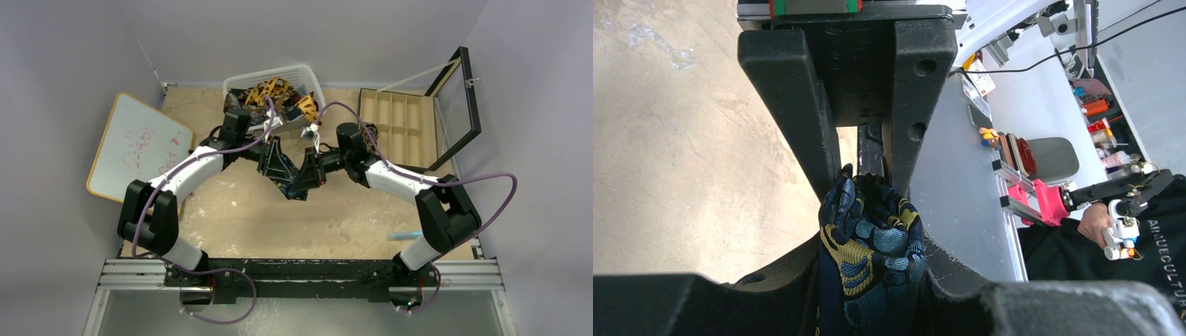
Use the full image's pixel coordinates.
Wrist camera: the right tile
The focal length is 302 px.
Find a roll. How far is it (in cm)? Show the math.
Location: (871, 241)
Opposite edges: (819, 249), (924, 252)
Size in the image = √((924 - 819)² + (252 - 249)²) = 105 px
Actual size ≈ 3.3 cm
Depth = focal length × actual size / size in the image = 302 × 3.3 / 105 = 9.5 cm
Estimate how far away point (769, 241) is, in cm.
31.9
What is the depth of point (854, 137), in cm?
48.0
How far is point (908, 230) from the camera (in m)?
0.109
